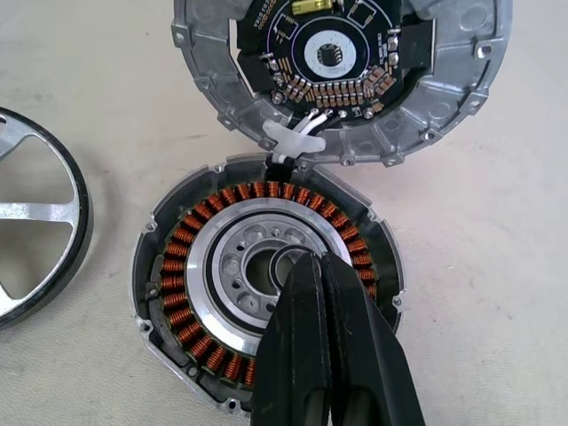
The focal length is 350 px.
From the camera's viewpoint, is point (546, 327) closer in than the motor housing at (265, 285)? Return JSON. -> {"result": false}
